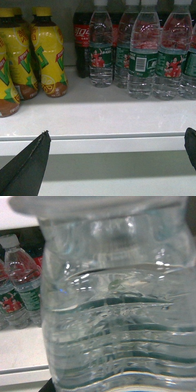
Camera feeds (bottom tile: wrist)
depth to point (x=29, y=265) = 35 centimetres
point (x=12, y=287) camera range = 37 centimetres
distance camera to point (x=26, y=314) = 42 centimetres
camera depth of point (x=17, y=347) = 39 centimetres
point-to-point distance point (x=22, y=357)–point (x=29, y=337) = 5 centimetres
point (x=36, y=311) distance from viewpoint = 39 centimetres
